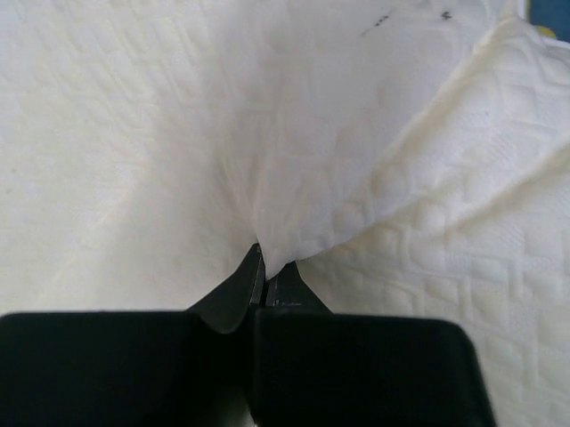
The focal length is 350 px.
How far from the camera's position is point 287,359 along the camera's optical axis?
31 mm

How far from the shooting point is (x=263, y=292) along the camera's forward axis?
9.5 centimetres

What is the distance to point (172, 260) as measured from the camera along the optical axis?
15.3cm

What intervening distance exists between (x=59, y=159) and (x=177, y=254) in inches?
2.77

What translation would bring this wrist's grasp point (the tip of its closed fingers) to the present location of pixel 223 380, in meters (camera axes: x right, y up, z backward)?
(-0.004, -0.009, 0.094)

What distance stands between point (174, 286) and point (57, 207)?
0.068m

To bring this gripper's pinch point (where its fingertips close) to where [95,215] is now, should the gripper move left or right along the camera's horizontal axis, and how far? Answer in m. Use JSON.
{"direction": "left", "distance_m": 0.082}

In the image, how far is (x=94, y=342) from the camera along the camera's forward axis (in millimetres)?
32

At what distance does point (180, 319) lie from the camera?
37 millimetres

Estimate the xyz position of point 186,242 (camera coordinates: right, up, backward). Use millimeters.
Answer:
(-43, -11, -153)

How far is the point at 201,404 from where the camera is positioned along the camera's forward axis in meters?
0.046

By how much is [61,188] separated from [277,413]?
0.556 feet

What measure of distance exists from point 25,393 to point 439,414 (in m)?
0.035

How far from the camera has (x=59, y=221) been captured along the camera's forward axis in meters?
0.163

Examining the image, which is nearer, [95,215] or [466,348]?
[466,348]

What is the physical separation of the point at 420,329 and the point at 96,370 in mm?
30

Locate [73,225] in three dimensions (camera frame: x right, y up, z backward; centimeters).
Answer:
(-9.9, -0.4, -16.2)

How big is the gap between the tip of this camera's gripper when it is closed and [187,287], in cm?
3.9

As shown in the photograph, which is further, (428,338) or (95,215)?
(95,215)

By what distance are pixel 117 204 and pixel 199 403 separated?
0.447 feet

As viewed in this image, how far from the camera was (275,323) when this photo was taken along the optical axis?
3.4 cm

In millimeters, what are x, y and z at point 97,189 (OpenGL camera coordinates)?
(-86, 13, -160)

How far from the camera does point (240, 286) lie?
0.322 ft
